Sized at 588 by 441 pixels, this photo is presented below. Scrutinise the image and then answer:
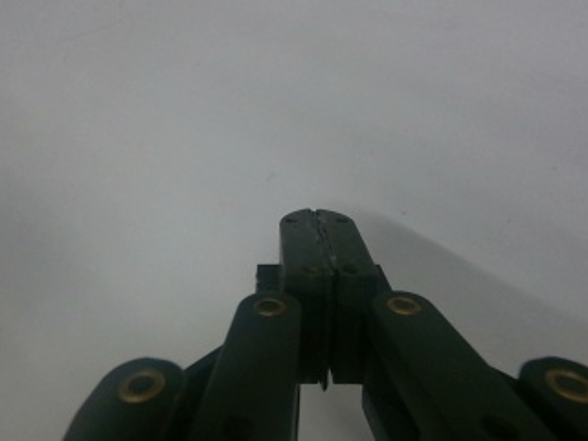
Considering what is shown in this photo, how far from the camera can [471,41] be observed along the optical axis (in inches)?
5.20

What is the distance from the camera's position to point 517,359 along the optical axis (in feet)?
0.328

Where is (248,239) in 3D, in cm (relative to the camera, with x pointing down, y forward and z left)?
(0.6, 13.4, 1.5)

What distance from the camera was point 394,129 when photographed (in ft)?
0.428

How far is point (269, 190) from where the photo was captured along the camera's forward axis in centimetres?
13.8

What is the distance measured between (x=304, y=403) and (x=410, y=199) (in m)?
0.066

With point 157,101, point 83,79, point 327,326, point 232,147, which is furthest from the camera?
point 83,79

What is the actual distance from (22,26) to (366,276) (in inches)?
10.07

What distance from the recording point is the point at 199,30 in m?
0.175

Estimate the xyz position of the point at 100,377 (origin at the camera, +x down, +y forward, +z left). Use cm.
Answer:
(5.4, 13.4, 6.7)

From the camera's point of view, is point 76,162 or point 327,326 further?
point 76,162

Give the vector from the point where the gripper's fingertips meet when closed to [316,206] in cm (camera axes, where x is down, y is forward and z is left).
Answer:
(-1.1, 1.7, -0.3)

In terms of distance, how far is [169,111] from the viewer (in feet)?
0.539

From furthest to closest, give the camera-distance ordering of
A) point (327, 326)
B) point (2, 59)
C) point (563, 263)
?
point (2, 59) → point (563, 263) → point (327, 326)

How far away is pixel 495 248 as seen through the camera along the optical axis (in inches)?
4.32

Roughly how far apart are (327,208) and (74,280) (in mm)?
102

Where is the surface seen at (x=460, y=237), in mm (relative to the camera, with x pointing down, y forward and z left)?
(5, 113, -46)

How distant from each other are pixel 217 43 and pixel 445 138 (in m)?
0.104

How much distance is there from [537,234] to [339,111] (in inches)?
2.81

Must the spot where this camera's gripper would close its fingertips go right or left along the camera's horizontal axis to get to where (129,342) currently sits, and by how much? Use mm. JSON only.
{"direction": "left", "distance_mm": 61}

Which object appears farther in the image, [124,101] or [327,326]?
[124,101]

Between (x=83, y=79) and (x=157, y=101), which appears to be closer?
(x=157, y=101)

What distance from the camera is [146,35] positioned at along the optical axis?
18.5cm

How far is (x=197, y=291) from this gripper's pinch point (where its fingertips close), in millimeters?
46

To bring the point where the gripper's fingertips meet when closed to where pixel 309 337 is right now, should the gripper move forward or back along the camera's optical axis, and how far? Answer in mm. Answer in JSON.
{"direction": "back", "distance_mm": 35}

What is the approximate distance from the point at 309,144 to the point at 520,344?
8.5 centimetres

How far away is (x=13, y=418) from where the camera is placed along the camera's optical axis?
0.140 m
